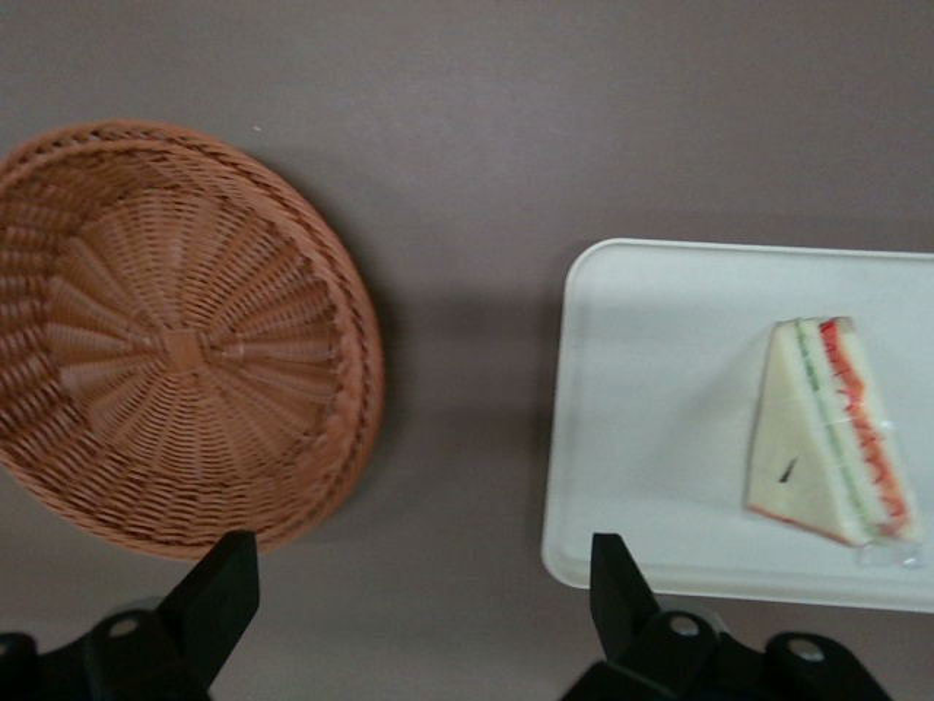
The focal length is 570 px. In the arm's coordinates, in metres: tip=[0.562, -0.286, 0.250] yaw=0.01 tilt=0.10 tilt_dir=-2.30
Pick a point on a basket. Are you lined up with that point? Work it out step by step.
Basket: pixel (175, 336)
Where the gripper would land: (474, 349)
Gap right in the picture ≈ -0.213 m
Gap up in the picture ≈ 0.012 m
Picture right, in the arm's axes = (cos(yaw), sin(yaw)) = (cos(0.01), sin(0.01)) = (1.000, 0.010)
Picture up, in the arm's axes = (-sin(yaw), cos(yaw)) = (-0.010, 1.000)
Move = gap right × picture right + gap up × picture up = -0.213 × (1.000, 0.010) + 0.012 × (-0.010, 1.000) = (-0.213, 0.010) m
New position = tip + move = (0.562, -0.286) + (-0.213, 0.010) = (0.349, -0.276) m
Length of the move = √((-0.213)² + 0.010²) = 0.213 m
Lined up (within 0.02 m)? 0.213 ≥ 0.02, so no
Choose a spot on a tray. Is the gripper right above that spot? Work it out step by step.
Tray: pixel (657, 409)
Where the gripper would land: (474, 349)
Gap right in the picture ≈ 0.131 m
Gap up in the picture ≈ -0.044 m
Picture right, in the arm's axes = (cos(yaw), sin(yaw)) = (cos(0.01), sin(0.01)) = (1.000, 0.010)
Picture up, in the arm's axes = (-sin(yaw), cos(yaw)) = (-0.010, 1.000)
Move = gap right × picture right + gap up × picture up = 0.131 × (1.000, 0.010) + (-0.044) × (-0.010, 1.000) = (0.131, -0.043) m
New position = tip + move = (0.562, -0.286) + (0.131, -0.043) = (0.693, -0.329) m
Length of the move = √(0.131² + (-0.043)²) = 0.138 m
Lined up (within 0.02 m)? 0.138 ≥ 0.02, so no
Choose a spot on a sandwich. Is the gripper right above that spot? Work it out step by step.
Sandwich: pixel (823, 431)
Where the gripper would land: (474, 349)
Gap right in the picture ≈ 0.211 m
Gap up in the picture ≈ -0.035 m
Picture right, in the arm's axes = (cos(yaw), sin(yaw)) = (cos(0.01), sin(0.01)) = (1.000, 0.010)
Picture up, in the arm's axes = (-sin(yaw), cos(yaw)) = (-0.010, 1.000)
Move = gap right × picture right + gap up × picture up = 0.211 × (1.000, 0.010) + (-0.035) × (-0.010, 1.000) = (0.211, -0.033) m
New position = tip + move = (0.562, -0.286) + (0.211, -0.033) = (0.773, -0.319) m
Length of the move = √(0.211² + (-0.033)²) = 0.214 m
Lined up (within 0.02 m)? 0.214 ≥ 0.02, so no
